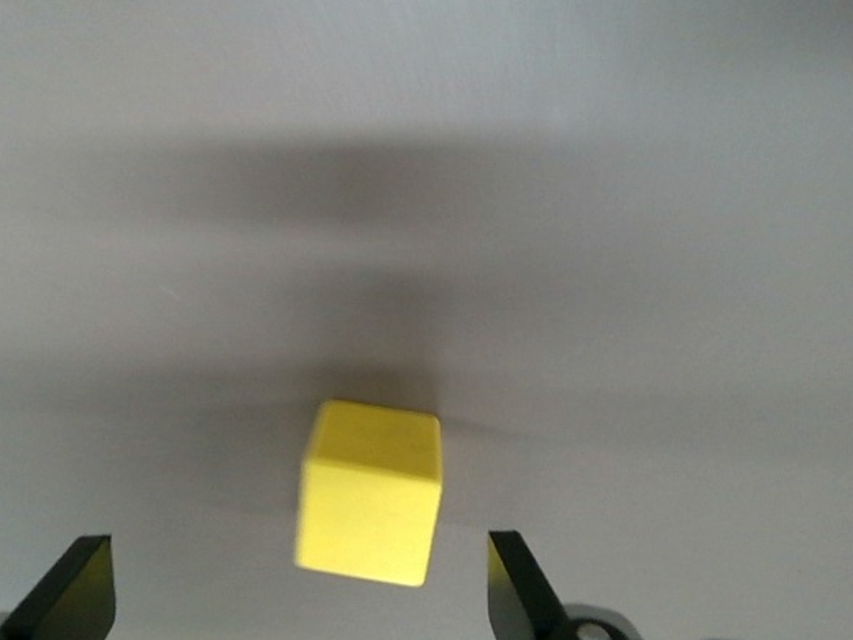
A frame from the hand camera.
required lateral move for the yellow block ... Right
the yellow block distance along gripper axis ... 7 cm
